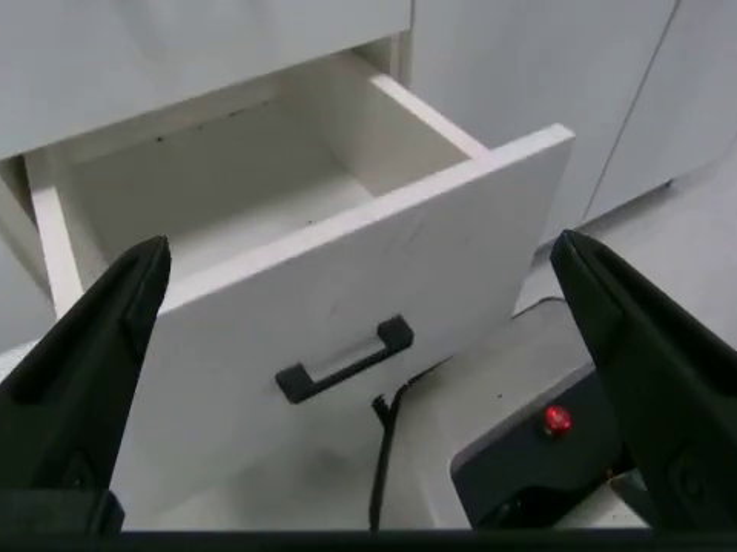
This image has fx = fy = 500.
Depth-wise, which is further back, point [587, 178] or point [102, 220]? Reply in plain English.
Point [587, 178] is further away.

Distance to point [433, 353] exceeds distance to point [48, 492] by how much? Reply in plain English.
By about 15.0 inches.

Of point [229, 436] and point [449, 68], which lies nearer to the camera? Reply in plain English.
Should be point [229, 436].

